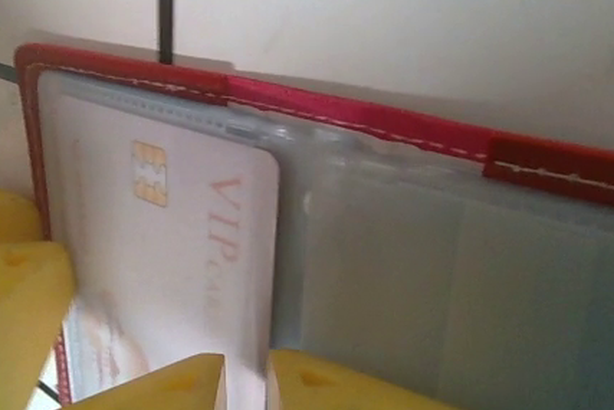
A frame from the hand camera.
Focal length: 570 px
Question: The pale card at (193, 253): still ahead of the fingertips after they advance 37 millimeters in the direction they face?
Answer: no

